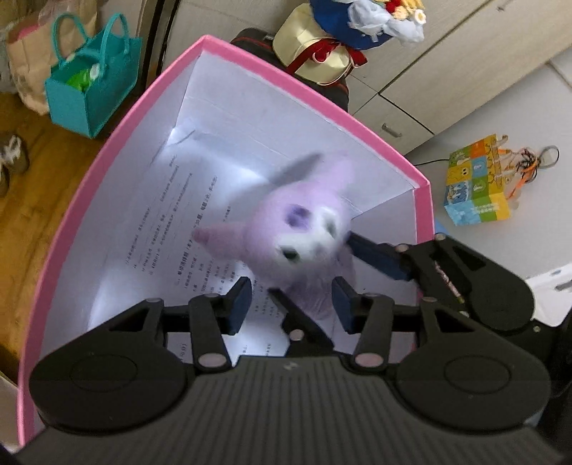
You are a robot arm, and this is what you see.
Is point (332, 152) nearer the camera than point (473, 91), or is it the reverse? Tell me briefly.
Checking point (332, 152) against point (473, 91), the one with less depth is point (332, 152).
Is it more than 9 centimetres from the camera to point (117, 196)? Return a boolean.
true
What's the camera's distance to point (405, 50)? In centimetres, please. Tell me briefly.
In camera coordinates, point (405, 50) has a depth of 63.3 centimetres.
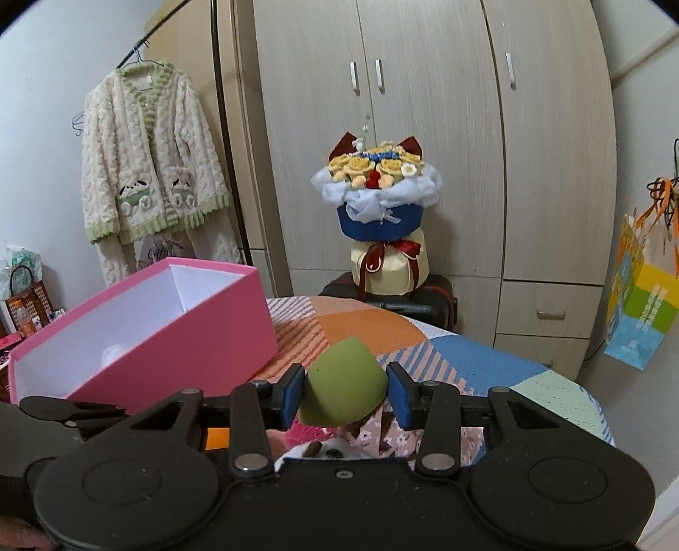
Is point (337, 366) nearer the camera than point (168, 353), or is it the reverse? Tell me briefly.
Checking point (337, 366) against point (168, 353), the one with less depth is point (337, 366).
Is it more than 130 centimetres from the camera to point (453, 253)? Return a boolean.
false
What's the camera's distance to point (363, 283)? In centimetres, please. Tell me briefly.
In camera coordinates, point (363, 283) has a depth of 75.9 centimetres.
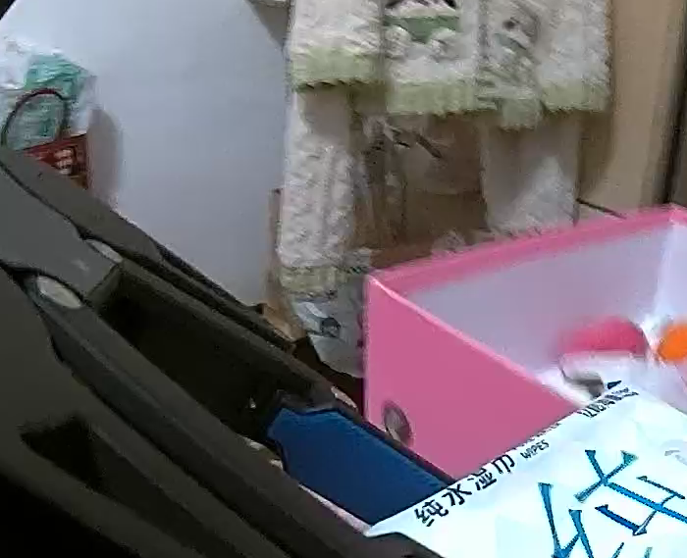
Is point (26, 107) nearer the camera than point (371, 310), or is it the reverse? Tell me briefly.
Checking point (26, 107) against point (371, 310), the one with less depth is point (371, 310).
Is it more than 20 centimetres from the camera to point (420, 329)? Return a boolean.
true
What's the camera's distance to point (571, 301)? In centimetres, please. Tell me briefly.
In camera coordinates, point (571, 301) has a depth of 48.1 centimetres.
